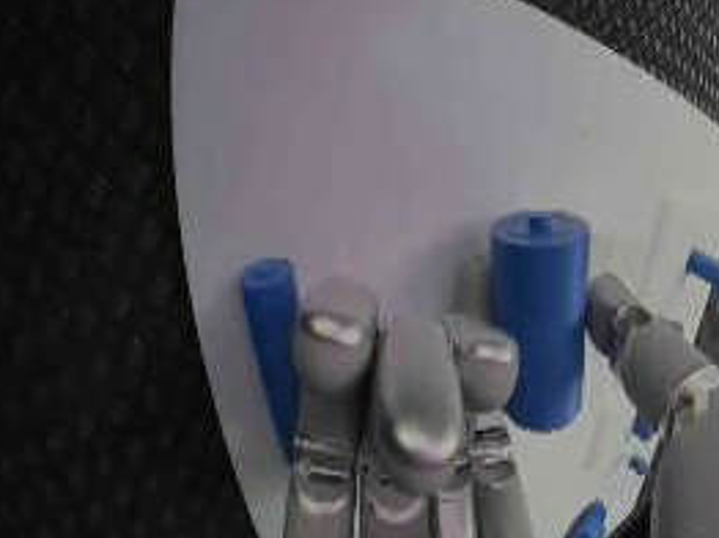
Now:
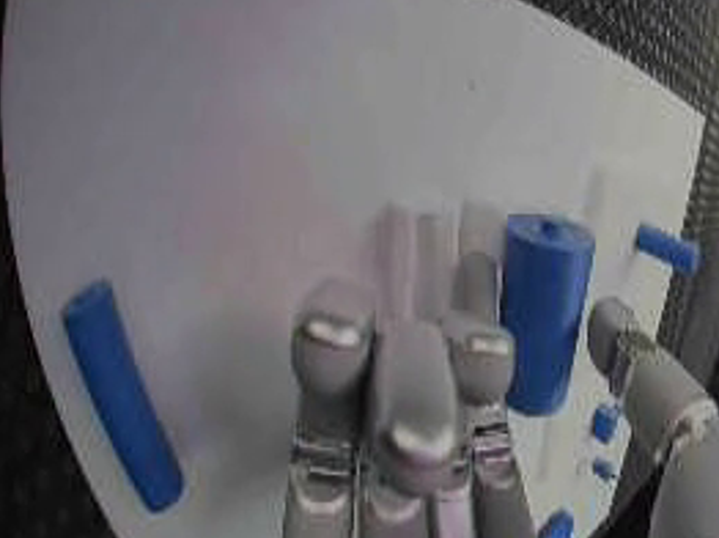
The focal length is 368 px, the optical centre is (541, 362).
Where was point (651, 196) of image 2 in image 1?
[695, 220]
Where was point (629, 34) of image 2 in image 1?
[688, 73]
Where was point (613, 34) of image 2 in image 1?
[674, 74]
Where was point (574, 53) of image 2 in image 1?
[644, 92]
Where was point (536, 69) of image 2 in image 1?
[613, 106]
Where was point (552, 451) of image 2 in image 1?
[592, 446]
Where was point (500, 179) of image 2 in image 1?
[578, 200]
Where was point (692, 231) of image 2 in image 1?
out of view
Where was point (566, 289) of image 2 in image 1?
moved
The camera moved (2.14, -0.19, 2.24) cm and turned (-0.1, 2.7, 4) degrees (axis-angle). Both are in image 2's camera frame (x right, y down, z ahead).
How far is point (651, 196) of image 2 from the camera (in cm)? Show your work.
Match in image 1: (695, 220)
Lens distortion: too large to triangulate
Depth by eye ~ 23.9 cm
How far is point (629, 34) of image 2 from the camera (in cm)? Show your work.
Match in image 1: (688, 73)
Lens distortion: too large to triangulate
Depth by eye ~ 17.0 cm
